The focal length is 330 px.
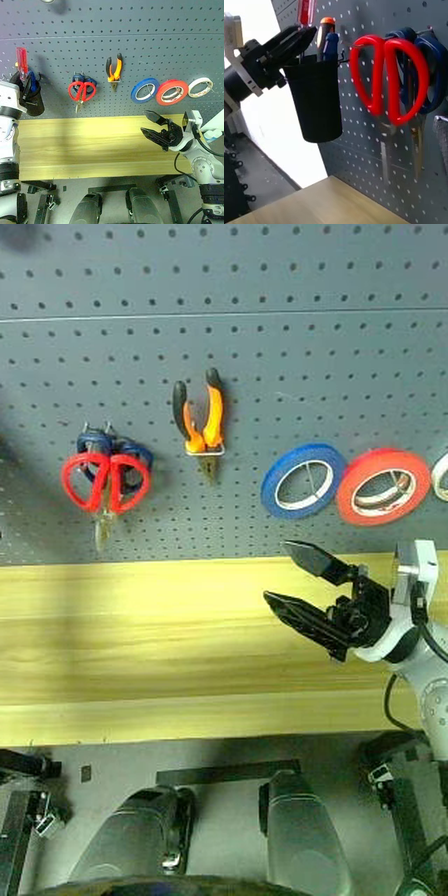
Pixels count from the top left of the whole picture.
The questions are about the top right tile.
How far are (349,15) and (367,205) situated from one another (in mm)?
352

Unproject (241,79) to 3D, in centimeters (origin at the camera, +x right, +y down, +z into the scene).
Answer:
(-11.7, -4.0, 39.8)

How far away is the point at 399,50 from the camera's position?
1.059 ft

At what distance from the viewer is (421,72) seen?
0.308 meters

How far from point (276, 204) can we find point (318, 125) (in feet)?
1.184

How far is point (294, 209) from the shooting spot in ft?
2.271

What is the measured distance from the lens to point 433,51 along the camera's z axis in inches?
12.32

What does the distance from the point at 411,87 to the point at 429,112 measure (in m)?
0.030

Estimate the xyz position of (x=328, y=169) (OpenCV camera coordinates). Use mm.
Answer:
(-19, 138, 795)

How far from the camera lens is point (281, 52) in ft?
1.309

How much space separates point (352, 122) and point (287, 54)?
212mm

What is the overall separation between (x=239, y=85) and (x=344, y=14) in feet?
0.569

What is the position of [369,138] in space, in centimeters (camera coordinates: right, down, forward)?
(5.2, 4.3, 53.8)

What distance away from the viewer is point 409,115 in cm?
33.2

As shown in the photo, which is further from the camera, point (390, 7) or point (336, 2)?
point (336, 2)

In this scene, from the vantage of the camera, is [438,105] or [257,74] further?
[257,74]

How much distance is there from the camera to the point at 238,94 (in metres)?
0.409

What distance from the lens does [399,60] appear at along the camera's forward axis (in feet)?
1.098

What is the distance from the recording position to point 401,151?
0.461 m

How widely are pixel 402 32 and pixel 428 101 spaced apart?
7.2 cm
